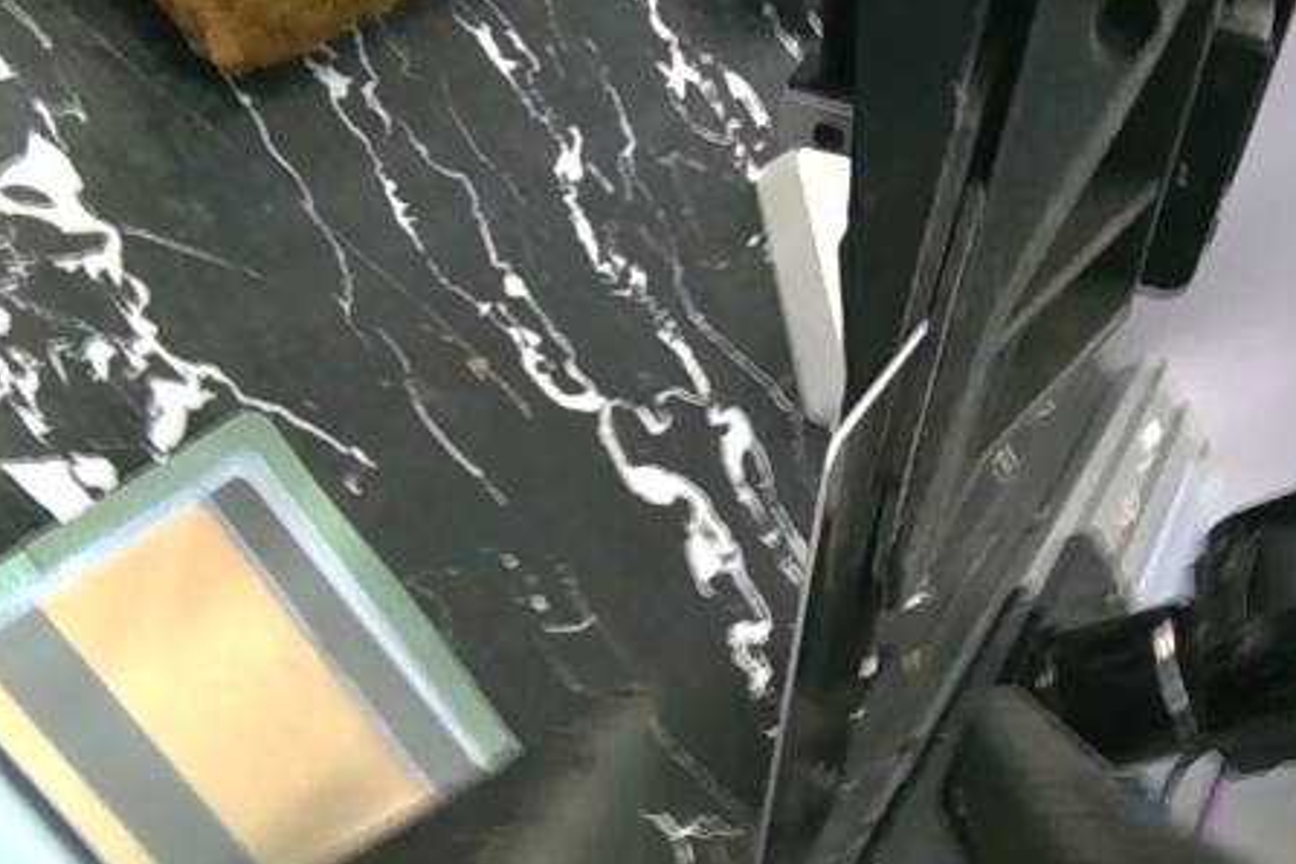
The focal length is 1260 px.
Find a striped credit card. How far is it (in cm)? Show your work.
Pixel: (192, 700)
Edges: (60, 819), (363, 610)
Size in pixels = √((363 − 60)² + (819 − 610)²) = 368 px
Physical size ≈ 6.7 cm
Distance from the camera = focal length × physical size ÷ size in pixels = 1260 × 6.7 ÷ 368 = 22.9 cm
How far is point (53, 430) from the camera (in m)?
0.245
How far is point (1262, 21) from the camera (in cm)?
18.1
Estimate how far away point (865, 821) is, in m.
0.419
